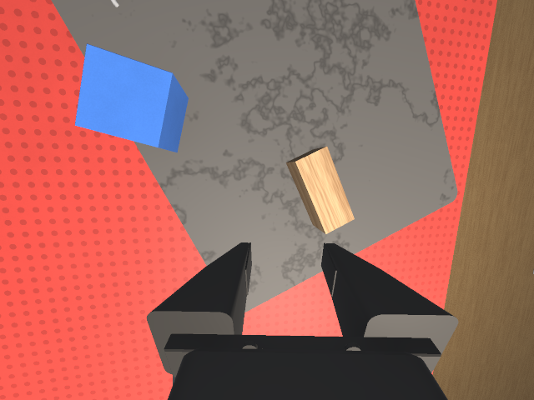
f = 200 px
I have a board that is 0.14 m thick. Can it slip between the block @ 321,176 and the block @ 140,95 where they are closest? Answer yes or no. No
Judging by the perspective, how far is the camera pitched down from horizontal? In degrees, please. 77°
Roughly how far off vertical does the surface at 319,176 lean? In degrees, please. 90°
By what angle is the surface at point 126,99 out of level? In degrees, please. 0°
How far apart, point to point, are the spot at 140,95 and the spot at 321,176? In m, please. 0.13 m
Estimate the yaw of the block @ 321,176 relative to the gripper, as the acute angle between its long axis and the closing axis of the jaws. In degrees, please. 65°
